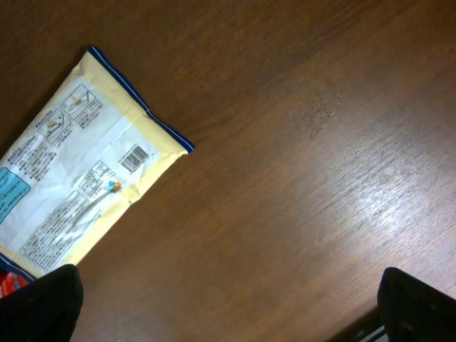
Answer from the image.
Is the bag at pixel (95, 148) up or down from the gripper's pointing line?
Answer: down
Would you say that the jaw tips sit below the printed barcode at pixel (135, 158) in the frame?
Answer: yes
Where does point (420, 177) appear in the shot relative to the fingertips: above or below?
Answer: above
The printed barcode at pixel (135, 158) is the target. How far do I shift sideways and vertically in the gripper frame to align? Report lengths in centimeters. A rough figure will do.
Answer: 9 left, 4 down
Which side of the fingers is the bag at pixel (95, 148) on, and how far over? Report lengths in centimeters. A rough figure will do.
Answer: 13 left
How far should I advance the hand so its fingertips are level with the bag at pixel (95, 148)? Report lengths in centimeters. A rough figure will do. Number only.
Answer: 21
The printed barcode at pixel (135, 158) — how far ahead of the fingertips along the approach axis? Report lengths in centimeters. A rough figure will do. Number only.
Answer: 21
